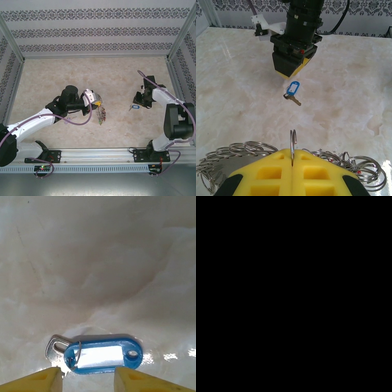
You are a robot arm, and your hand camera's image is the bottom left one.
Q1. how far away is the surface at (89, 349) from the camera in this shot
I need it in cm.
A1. ~12.7 cm

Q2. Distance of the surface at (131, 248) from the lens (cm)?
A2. ~10.9 cm

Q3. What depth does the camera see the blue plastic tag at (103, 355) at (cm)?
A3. ~12.6 cm

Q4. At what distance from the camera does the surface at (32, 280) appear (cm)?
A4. ~12.5 cm

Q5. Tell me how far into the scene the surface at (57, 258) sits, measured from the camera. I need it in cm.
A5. ~11.8 cm

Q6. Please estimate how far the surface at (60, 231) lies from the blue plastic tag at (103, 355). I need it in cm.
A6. ~7.8 cm

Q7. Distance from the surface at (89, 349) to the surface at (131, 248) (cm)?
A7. ~6.6 cm

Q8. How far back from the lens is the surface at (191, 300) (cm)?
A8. ~10.9 cm

